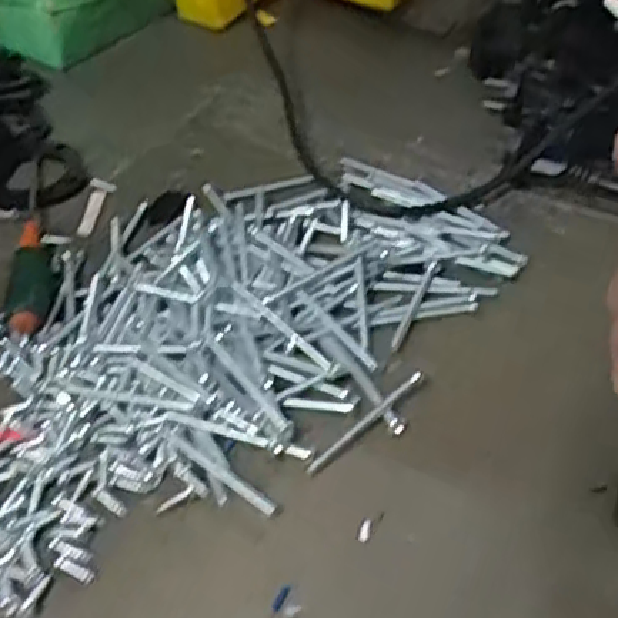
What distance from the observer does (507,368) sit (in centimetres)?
34.5

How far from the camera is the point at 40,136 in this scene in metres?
0.485

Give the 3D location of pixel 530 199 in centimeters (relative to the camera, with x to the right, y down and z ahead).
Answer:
(11.2, -5.5, 42.4)

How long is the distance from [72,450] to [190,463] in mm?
45

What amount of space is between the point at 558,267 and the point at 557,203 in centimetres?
4.7

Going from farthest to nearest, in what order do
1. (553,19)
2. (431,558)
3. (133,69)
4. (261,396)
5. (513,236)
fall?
1. (133,69)
2. (553,19)
3. (513,236)
4. (261,396)
5. (431,558)

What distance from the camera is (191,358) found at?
1.080 feet

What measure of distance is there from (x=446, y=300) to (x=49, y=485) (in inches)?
7.06

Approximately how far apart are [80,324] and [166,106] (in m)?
0.206

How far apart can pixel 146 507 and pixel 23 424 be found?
0.206 feet

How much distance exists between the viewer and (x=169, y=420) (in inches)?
12.45

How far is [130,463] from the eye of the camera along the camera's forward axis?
307 millimetres

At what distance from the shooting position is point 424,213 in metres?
0.415

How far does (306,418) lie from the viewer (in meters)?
0.327

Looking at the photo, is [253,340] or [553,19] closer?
[253,340]

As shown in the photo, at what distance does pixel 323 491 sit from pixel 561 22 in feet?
1.086

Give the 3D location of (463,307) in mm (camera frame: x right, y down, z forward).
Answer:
(67, -1, 368)

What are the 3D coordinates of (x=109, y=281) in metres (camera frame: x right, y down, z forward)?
(-0.088, -0.012, 0.375)

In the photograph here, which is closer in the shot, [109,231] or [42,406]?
[42,406]

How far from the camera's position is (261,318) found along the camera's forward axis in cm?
34.3

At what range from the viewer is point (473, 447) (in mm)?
309

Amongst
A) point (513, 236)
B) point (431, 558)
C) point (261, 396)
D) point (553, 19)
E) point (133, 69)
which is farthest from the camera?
point (133, 69)

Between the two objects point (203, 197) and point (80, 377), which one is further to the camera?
point (203, 197)
